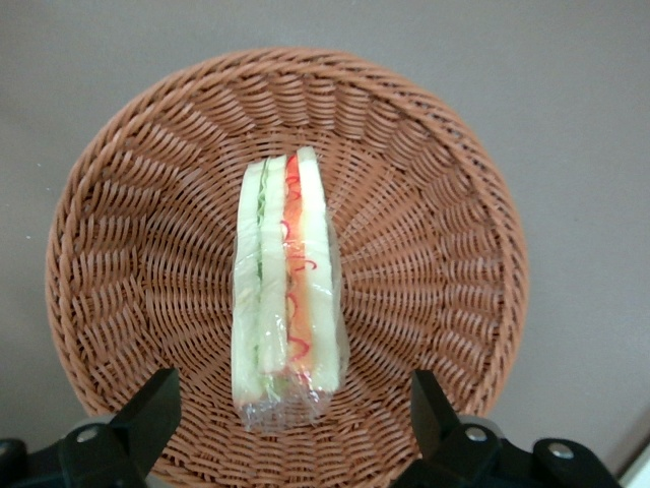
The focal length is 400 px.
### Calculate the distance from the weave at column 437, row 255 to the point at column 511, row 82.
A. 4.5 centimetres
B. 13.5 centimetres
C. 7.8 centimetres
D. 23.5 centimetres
B

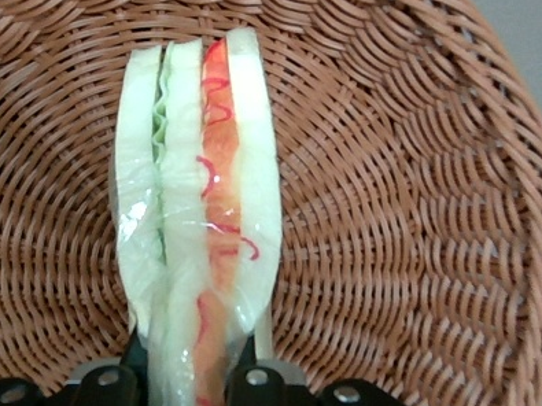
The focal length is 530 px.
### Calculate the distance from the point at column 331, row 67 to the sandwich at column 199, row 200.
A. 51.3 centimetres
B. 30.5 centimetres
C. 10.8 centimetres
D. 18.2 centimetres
C

